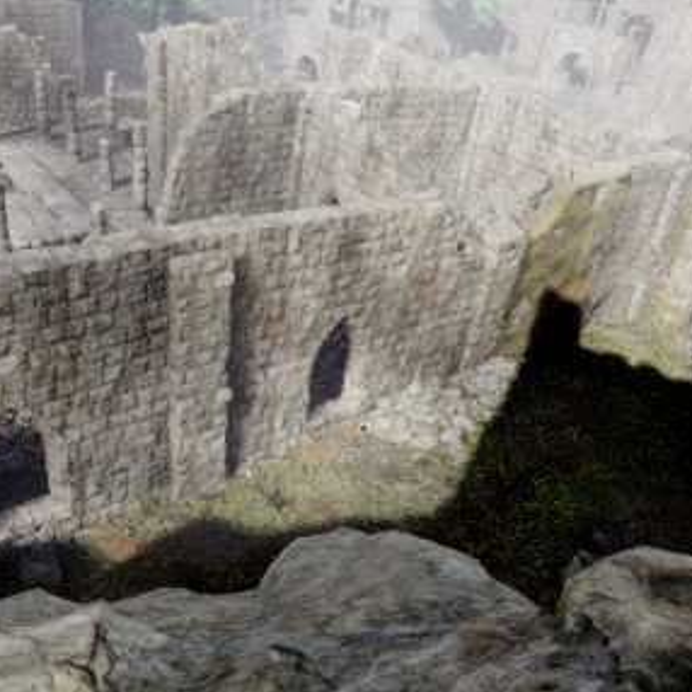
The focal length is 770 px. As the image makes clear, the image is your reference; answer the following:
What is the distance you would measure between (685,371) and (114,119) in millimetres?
31266

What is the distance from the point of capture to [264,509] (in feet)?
59.7

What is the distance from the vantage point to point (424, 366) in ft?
75.5

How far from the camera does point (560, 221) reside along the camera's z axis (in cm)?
2382

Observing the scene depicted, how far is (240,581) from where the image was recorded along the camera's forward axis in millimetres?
16432

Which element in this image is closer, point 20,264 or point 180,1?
point 20,264

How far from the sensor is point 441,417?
21.9 metres

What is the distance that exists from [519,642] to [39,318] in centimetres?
1265

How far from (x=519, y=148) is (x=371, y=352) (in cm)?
1580

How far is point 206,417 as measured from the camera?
17.8m

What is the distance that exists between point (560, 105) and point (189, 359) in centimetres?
6717

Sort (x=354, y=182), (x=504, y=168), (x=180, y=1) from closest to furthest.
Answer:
(x=354, y=182)
(x=504, y=168)
(x=180, y=1)

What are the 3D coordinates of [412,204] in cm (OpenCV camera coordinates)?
(169, -352, 1963)

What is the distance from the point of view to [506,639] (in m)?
3.61

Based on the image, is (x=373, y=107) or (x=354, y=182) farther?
(x=373, y=107)

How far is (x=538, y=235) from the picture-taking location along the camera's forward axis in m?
23.4

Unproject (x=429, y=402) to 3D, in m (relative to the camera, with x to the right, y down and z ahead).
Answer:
(2.44, 1.68, 22.40)

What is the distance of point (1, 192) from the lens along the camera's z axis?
25.7 meters

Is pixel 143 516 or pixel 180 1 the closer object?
pixel 143 516

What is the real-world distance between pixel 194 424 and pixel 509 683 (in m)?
15.2

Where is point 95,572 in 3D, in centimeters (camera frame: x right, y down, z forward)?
(-535, 487, 1646)

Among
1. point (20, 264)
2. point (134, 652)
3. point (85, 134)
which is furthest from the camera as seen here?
point (85, 134)

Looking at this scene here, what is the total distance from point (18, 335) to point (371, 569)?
10.5 metres
